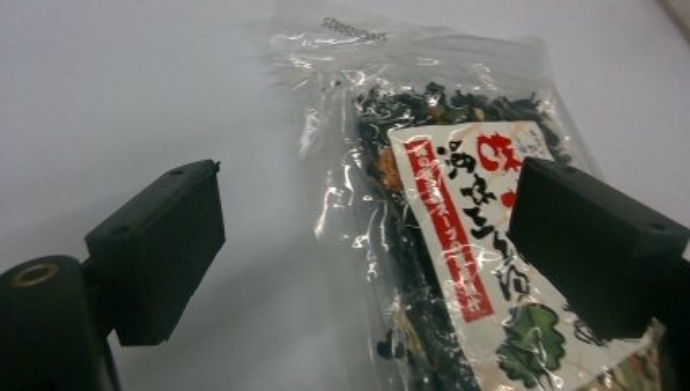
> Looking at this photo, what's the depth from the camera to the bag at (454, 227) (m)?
Roughly 0.148m
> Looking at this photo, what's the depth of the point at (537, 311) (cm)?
Roughly 14.3cm
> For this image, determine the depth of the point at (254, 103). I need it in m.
Roughly 0.159m
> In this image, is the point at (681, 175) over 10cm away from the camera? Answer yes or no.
Yes
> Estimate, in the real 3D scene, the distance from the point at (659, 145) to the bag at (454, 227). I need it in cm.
Roughly 23.5cm
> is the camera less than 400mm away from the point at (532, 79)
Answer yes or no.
Yes
